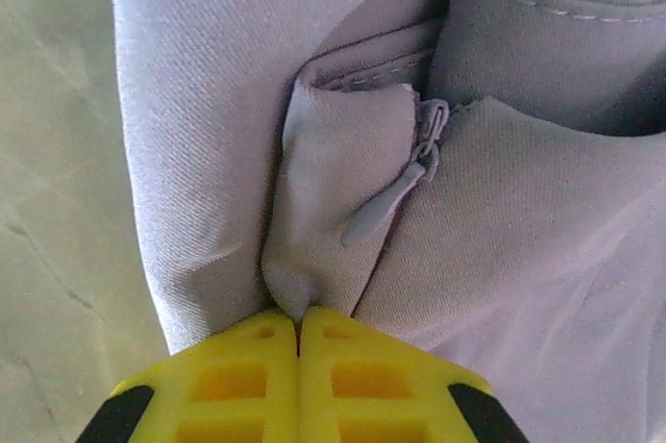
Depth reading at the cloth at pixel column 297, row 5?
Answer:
Roughly 6.3 centimetres.
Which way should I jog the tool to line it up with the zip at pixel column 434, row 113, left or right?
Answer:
Going by the photo, right.
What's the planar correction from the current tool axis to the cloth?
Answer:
Correction is 0.0 centimetres to the left and 6.3 centimetres up.
